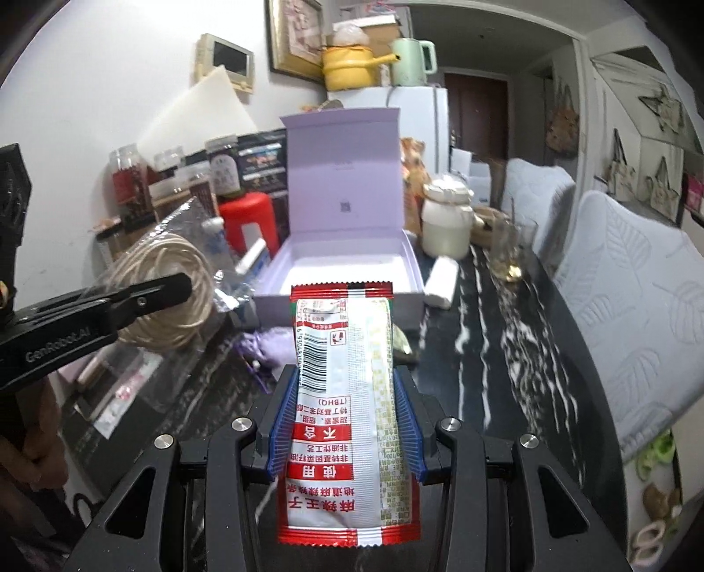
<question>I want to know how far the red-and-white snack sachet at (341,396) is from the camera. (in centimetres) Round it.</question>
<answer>Close to 11 cm.</answer>
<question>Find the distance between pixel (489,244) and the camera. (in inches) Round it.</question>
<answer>I'd estimate 21 in.</answer>
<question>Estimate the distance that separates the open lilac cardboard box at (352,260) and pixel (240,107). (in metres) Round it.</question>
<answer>The distance is about 0.54 m.</answer>
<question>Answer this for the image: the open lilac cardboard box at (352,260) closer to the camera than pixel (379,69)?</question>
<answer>yes</answer>
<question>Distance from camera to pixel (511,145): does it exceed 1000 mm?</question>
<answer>yes</answer>
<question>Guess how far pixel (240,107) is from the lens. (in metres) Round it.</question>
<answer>That's 0.56 m.</answer>
